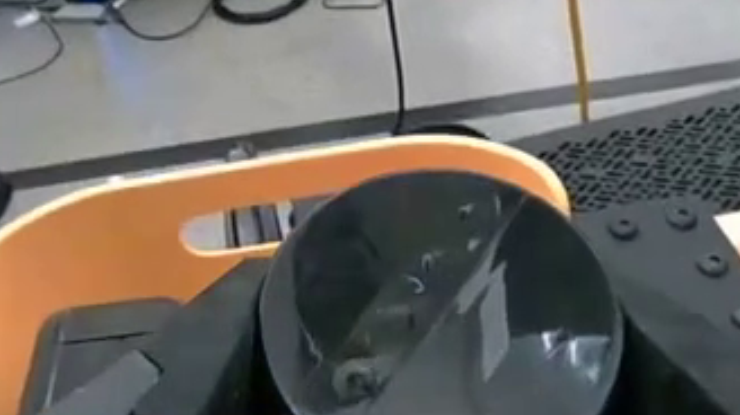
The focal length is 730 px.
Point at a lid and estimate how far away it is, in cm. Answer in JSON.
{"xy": [441, 310], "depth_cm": 8.6}
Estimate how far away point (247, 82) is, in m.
1.849
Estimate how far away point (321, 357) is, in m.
0.083
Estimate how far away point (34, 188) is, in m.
1.605
